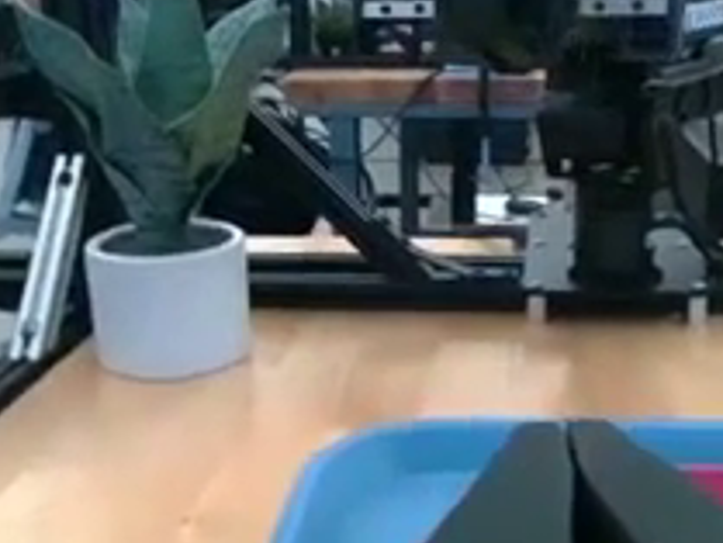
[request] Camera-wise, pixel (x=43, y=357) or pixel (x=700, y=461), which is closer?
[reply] Pixel (x=700, y=461).
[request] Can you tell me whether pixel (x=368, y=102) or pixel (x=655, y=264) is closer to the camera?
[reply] Pixel (x=655, y=264).
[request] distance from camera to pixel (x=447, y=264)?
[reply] 789 millimetres.
